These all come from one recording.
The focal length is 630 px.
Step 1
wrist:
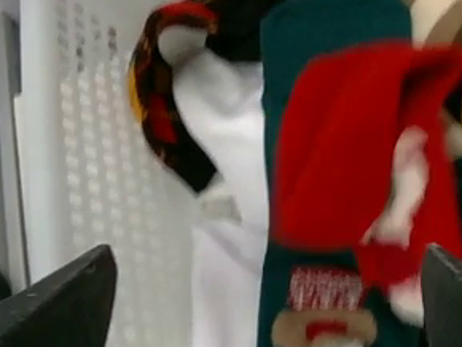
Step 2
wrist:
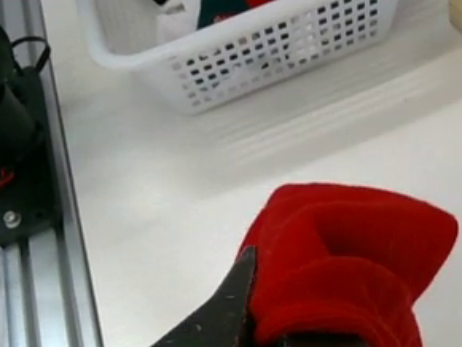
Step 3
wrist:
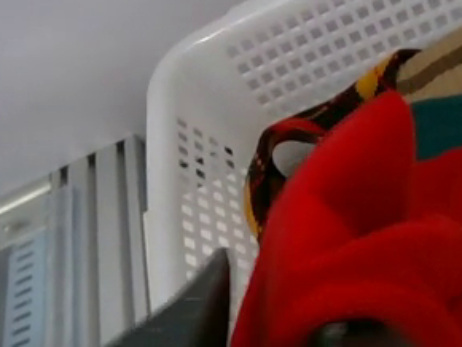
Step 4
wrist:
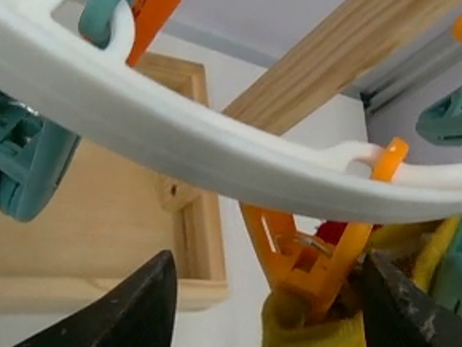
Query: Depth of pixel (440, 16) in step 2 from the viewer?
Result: 52.1 centimeters
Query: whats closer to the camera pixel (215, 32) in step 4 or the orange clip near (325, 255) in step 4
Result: the orange clip near (325, 255) in step 4
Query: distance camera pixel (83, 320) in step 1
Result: 12.9 centimeters
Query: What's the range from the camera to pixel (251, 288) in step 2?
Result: 11.6 centimeters
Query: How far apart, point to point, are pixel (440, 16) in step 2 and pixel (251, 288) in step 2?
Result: 46.8 centimeters
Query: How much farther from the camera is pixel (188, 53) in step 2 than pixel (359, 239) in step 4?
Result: 27.4 centimeters
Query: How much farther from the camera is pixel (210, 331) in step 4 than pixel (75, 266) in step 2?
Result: 10.3 centimeters
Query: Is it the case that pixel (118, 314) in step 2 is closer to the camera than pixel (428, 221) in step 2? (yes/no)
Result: no
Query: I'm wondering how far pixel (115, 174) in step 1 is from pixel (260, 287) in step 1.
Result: 9.6 centimeters
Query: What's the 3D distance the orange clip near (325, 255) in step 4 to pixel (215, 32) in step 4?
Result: 60.9 centimeters
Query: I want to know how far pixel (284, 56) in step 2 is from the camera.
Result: 49.0 centimeters
